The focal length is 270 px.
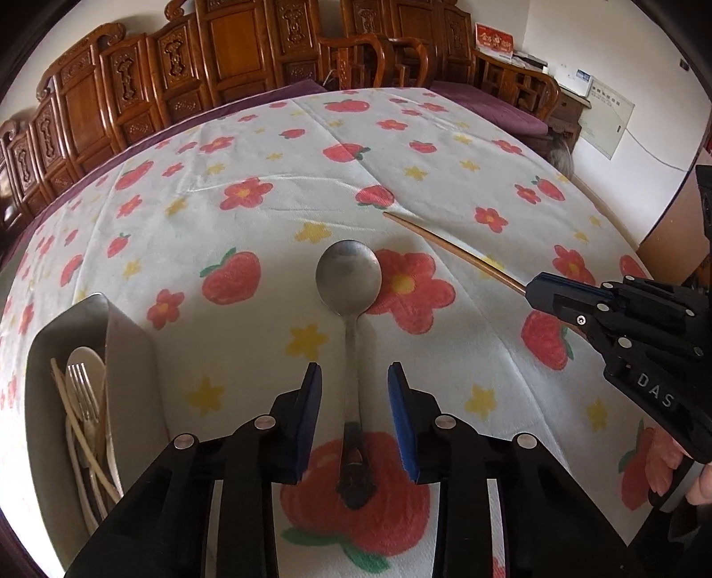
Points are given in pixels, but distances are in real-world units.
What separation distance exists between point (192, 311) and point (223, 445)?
0.441ft

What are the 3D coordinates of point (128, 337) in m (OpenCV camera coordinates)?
(-0.138, 0.021, 0.123)

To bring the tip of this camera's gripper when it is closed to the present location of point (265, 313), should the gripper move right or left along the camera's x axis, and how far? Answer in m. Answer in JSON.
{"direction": "left", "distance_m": 0.059}

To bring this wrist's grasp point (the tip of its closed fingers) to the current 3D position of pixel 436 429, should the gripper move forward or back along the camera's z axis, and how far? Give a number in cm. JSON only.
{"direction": "back", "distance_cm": 5.5}

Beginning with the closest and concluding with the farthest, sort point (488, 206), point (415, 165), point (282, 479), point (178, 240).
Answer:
point (282, 479) < point (178, 240) < point (488, 206) < point (415, 165)

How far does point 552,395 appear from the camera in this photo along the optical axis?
0.142m

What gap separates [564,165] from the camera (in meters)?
1.113

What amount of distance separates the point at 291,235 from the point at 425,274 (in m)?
0.109

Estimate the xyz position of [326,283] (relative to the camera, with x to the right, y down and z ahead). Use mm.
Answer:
(-18, -12, 176)

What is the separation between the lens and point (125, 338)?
0.120m

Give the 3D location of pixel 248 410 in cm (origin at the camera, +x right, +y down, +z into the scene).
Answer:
(-6.1, 6.2, 14.0)

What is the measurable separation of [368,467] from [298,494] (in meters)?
0.041

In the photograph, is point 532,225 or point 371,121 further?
point 371,121

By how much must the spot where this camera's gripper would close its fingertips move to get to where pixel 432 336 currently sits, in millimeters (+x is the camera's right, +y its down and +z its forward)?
(49, -14, 36)

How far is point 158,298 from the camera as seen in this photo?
0.179 m

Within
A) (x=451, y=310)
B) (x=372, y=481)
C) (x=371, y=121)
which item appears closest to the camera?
(x=372, y=481)

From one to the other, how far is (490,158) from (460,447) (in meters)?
0.364

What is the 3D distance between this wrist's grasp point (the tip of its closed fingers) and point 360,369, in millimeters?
25

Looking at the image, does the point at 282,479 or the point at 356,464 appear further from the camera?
the point at 356,464

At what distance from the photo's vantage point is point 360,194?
0.787ft

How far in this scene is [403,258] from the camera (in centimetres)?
19.9

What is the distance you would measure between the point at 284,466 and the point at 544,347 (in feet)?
0.600

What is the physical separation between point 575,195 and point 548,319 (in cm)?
25.9

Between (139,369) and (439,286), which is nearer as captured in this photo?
(139,369)

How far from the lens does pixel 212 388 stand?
0.145m

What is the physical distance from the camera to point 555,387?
14.5 cm

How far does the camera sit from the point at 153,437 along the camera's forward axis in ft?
0.360
